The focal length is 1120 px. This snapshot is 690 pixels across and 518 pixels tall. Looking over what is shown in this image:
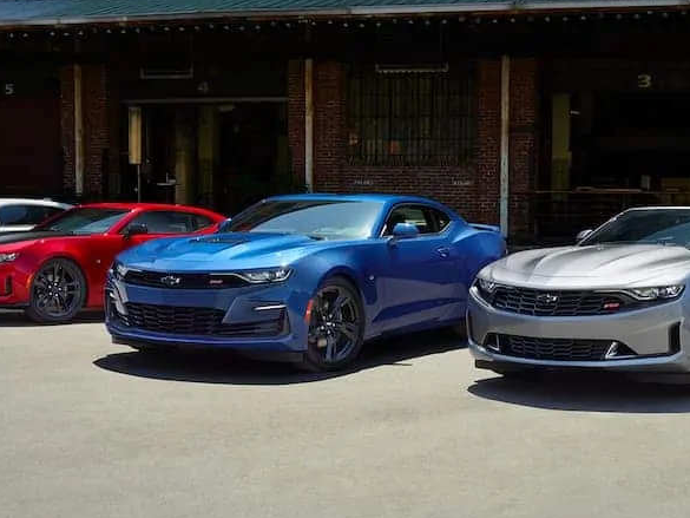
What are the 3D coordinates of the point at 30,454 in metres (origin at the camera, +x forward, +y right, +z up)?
(5.85, -1.65, -1.03)

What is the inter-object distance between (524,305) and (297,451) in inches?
94.3

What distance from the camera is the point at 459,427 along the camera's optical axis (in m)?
6.67

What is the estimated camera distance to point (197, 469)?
5.58 m

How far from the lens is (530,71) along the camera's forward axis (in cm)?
2059

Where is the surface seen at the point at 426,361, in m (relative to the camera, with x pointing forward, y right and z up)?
(9.48, 0.69, -0.87)

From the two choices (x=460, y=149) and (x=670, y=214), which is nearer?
(x=670, y=214)

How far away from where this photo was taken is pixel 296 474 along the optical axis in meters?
5.48

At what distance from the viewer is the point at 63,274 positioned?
1228 centimetres

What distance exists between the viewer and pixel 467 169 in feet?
69.0

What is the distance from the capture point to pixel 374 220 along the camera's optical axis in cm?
974

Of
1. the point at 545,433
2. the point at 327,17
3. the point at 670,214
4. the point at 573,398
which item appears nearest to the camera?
the point at 545,433

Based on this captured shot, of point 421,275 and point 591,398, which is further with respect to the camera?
point 421,275

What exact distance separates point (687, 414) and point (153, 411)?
3391 mm

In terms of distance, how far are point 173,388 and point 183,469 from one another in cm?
241

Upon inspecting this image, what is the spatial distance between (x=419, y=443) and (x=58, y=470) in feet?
6.46

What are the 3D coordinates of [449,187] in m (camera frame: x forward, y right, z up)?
(21.14, 1.99, 1.36)

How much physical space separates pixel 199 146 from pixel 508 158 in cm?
723

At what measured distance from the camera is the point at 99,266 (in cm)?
1253

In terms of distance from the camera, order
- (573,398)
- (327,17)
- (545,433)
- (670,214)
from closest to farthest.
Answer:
(545,433), (573,398), (670,214), (327,17)

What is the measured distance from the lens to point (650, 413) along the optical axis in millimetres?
7152

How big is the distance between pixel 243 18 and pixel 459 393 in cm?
1251
